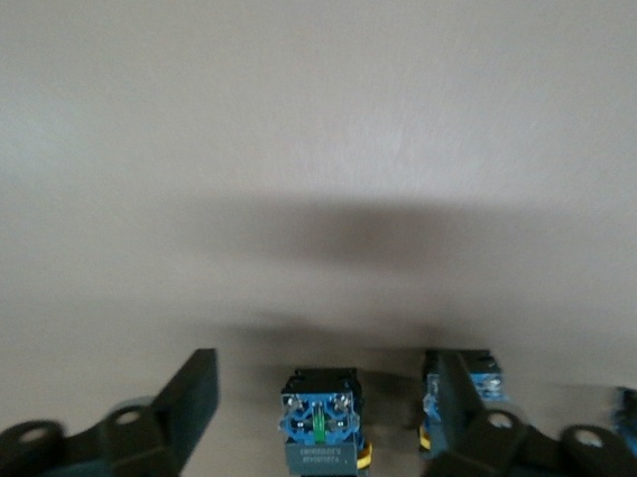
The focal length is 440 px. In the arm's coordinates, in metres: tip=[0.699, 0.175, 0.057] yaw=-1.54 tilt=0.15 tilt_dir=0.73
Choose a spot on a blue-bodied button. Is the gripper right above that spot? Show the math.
Blue-bodied button: at (321, 415)
Going straight down, the gripper lands at: (348, 326)
Error right in the picture ~ -0.009 m
Error up in the picture ~ -0.034 m
Picture right, in the arm's axes = (cos(yaw), sin(yaw)) = (cos(-1.54), sin(-1.54)) = (0.031, -1.000)
Picture up, in the arm's axes = (-sin(yaw), cos(yaw)) = (1.000, 0.031)
Move = error right * picture right + error up * picture up = -0.009 * (0.031, -1.000) + (-0.034) * (1.000, 0.031) = (-0.034, 0.008) m
Goal = tip + move = (0.699, 0.175) + (-0.034, 0.008) = (0.665, 0.183) m
Distance to move = sqrt((-0.034)**2 + 0.008**2) = 0.035 m
Lined up (within 0.02 m)? 0.035 >= 0.02, so no
